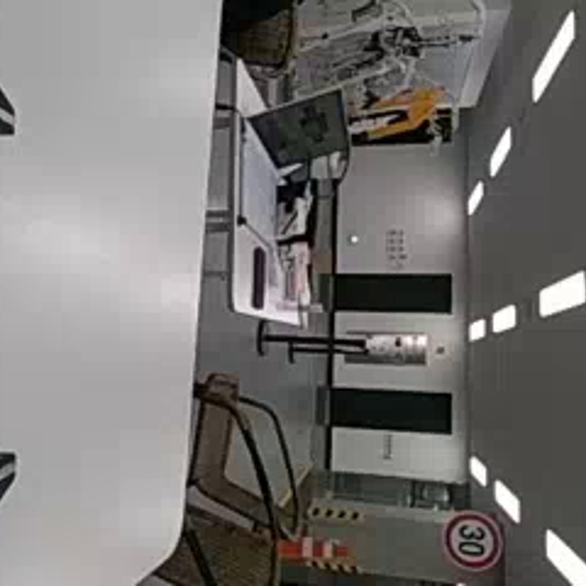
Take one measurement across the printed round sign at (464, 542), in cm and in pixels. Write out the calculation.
Actual size ≈ 44.2 cm
Edges: (445, 542), (501, 542)
Size in the image = 501 - 445 = 56 px
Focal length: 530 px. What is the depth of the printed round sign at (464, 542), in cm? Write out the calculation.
Distance from the camera = focal length * actual size / size in the image = 530 * 44.2 / 56 = 418.3 cm
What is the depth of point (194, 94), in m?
0.63
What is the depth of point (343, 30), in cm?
479.2
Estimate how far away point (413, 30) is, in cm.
395.8
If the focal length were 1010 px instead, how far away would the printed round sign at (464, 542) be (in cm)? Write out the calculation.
Distance from the camera = focal length * actual size / size in the image = 1010 * 44.2 / 56 = 797.2 cm
